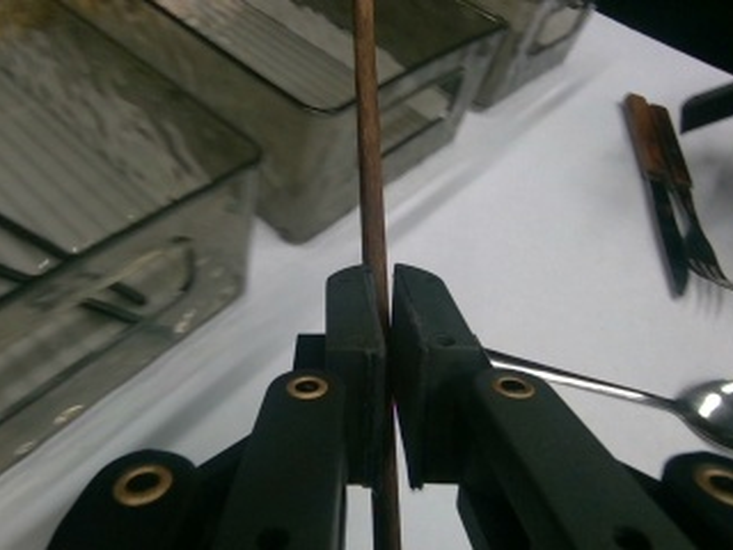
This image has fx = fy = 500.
Operator: What's the length of the vector from the brown chopstick near (369,173) to point (509,393)?
A. 56.2 centimetres
B. 12.8 centimetres
C. 26.8 centimetres
D. 6.1 centimetres
Robot: D. 6.1 centimetres
Operator: what depth is point (19,237) at
A. 32.2 centimetres
B. 13.2 centimetres
C. 50.2 centimetres
D. 20.7 centimetres
Robot: D. 20.7 centimetres
Operator: Estimate the camera's range to point (509,393).
A. 7.1 centimetres
B. 11.0 centimetres
Robot: A. 7.1 centimetres
Operator: Say how far point (184,331) is from point (49,72).
A. 7.3 centimetres
B. 15.6 centimetres
Robot: B. 15.6 centimetres
Operator: What's the spatial distance between point (19,237) and point (521,56)?
A. 16.3 centimetres
B. 31.1 centimetres
C. 59.4 centimetres
Robot: B. 31.1 centimetres
Operator: Can you tell how far point (56,83) is from the camera?
A. 15.4 centimetres
B. 23.6 centimetres
Robot: B. 23.6 centimetres
Operator: Looking at this photo, is the brown chopstick near (369,173) or point (521,56) farther from where the picture was taken?
A. the brown chopstick near (369,173)
B. point (521,56)
Robot: B. point (521,56)
